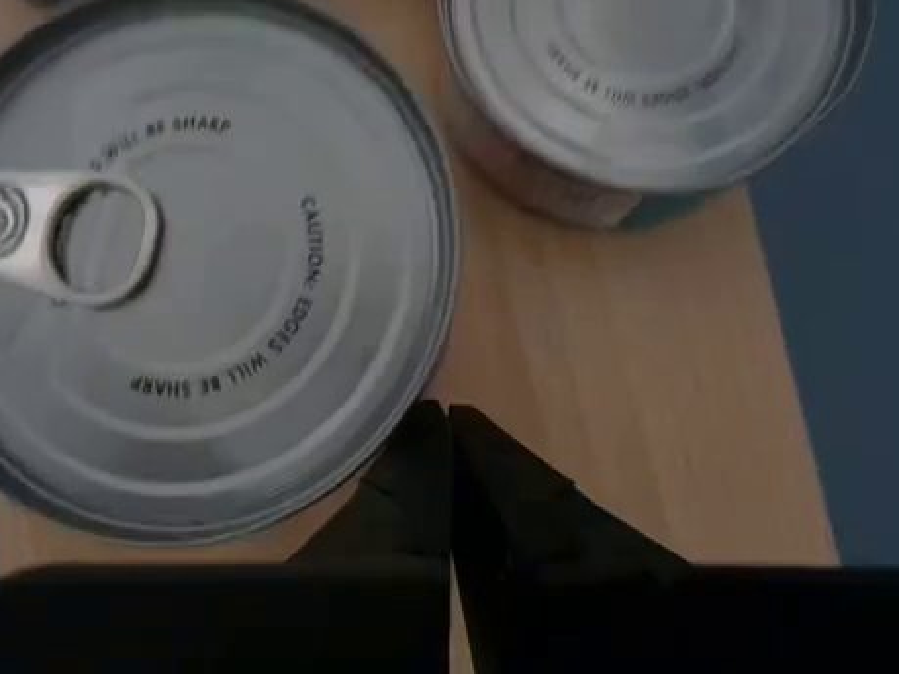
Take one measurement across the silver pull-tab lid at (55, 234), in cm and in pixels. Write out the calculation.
Actual size ≈ 1.9 cm
Endpoints: (45, 294), (66, 172)
Size in the image = √((66 − 45)² + (294 − 172)²) = 124 px
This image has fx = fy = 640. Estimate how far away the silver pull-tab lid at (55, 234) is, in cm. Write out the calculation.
Depth = focal length × actual size / size in the image = 640 × 1.9 / 124 = 9.8 cm
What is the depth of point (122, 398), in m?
0.095
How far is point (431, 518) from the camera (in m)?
0.067
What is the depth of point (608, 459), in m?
0.146
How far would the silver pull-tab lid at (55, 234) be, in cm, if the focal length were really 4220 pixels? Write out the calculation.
Depth = focal length × actual size / size in the image = 4220 × 1.9 / 124 = 64.7 cm
